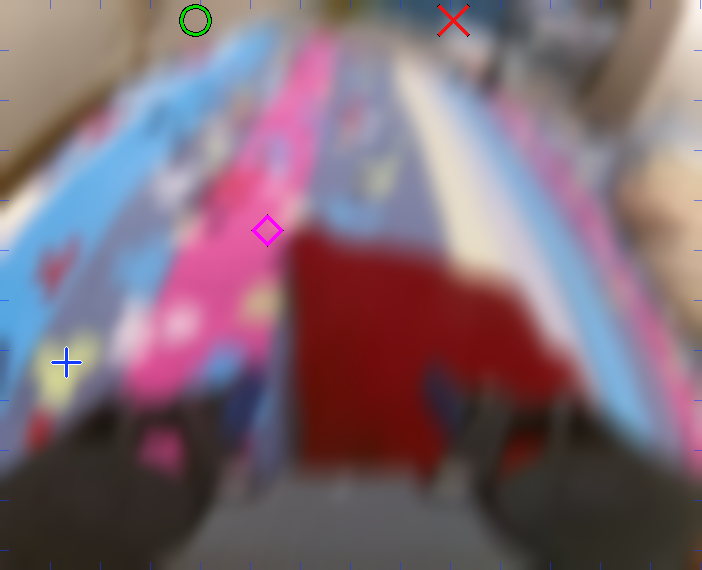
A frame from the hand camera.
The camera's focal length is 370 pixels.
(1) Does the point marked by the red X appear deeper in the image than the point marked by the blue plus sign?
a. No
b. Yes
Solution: b
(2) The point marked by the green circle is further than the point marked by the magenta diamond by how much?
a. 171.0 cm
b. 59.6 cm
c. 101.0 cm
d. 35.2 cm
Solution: c
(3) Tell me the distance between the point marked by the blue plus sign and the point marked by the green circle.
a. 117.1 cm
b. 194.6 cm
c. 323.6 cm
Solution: b
